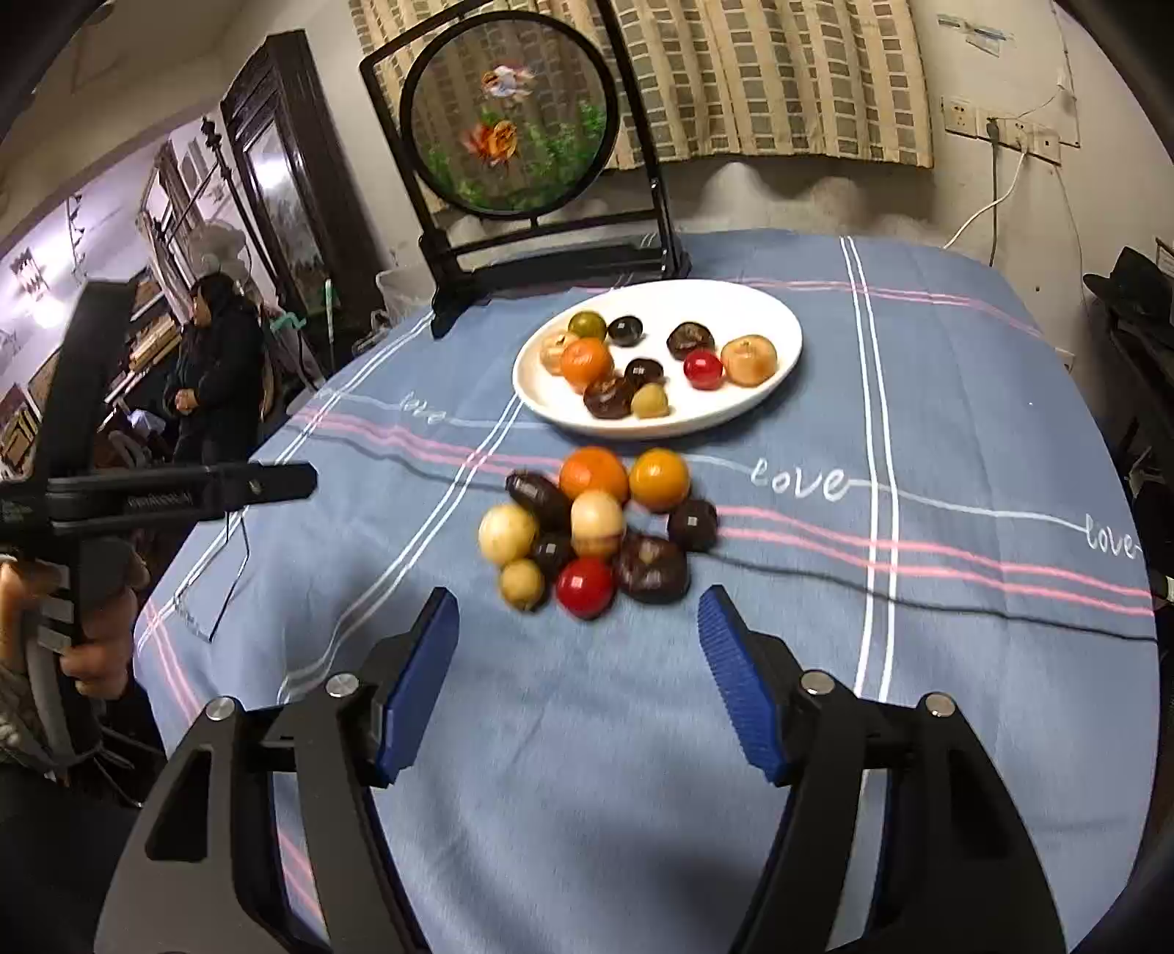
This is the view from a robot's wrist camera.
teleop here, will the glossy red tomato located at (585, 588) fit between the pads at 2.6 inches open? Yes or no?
Yes.
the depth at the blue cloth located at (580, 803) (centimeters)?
Maybe 16.6 centimeters.
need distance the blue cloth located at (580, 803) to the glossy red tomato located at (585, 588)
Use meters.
About 0.111 meters apart.
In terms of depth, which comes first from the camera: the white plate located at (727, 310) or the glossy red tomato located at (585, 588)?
Looks like the glossy red tomato.
